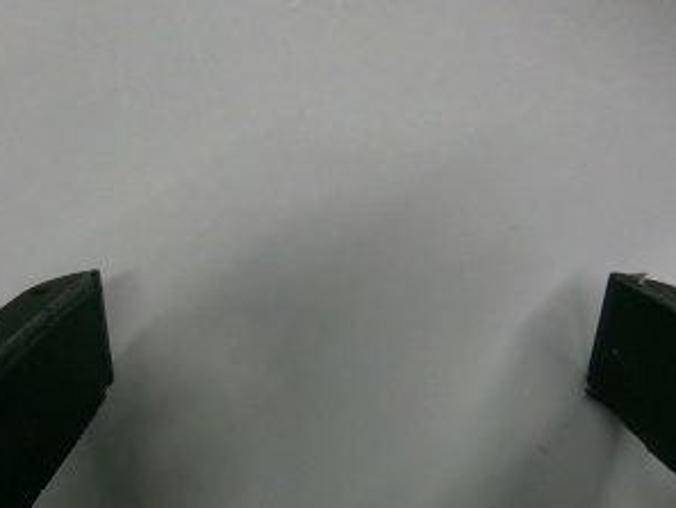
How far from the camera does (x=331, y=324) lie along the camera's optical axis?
119mm

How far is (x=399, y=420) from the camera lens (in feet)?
0.361

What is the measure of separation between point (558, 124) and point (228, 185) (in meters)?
0.098

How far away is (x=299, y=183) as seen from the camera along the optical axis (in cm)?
13.5

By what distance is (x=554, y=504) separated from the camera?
0.349 ft

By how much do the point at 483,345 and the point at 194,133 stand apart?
9.7cm

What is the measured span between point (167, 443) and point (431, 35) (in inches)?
5.61

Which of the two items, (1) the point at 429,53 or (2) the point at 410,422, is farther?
(1) the point at 429,53

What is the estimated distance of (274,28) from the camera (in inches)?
6.23

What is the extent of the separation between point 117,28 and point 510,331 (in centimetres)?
14.9

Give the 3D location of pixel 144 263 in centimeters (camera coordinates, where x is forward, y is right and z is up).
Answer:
(12.3, -4.9, -0.2)

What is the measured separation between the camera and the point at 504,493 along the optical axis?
4.19 inches

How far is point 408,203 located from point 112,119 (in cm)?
9.0

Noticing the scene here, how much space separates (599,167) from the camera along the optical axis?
0.469 feet

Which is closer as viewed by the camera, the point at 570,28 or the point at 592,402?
the point at 592,402

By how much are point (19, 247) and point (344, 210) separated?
8.6 cm

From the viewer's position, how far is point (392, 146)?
0.468 ft

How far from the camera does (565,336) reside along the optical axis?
0.399 feet

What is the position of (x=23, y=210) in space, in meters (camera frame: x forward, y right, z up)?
(0.128, -0.085, 0.012)

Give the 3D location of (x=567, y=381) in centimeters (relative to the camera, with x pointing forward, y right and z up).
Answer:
(10.8, 4.9, -2.7)

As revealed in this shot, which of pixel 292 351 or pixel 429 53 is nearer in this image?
pixel 292 351
